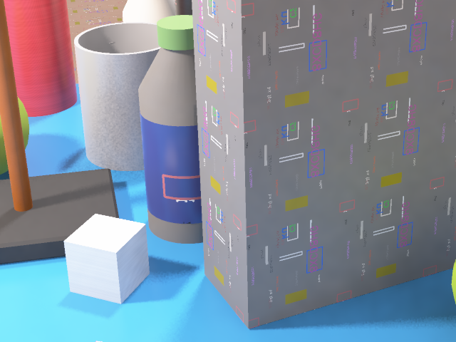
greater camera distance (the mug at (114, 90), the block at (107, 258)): the mug
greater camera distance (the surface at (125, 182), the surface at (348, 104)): the surface at (125, 182)
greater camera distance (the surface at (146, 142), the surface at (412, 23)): the surface at (146, 142)
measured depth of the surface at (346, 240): 52 centimeters
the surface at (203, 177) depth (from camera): 53 centimeters
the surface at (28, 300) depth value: 54 centimeters
